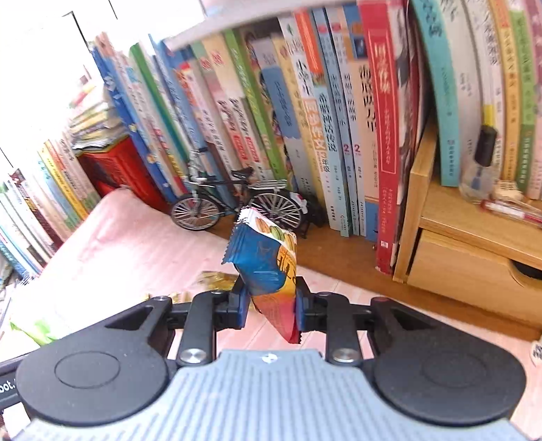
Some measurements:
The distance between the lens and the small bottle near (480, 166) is 14.9 centimeters.
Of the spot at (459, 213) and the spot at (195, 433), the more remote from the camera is the spot at (459, 213).
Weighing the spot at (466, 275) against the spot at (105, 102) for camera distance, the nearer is the spot at (466, 275).
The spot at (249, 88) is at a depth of 22.0 centimeters.
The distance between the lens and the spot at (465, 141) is 14.7 centimeters.
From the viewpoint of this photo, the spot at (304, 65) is 17.3 centimeters away.
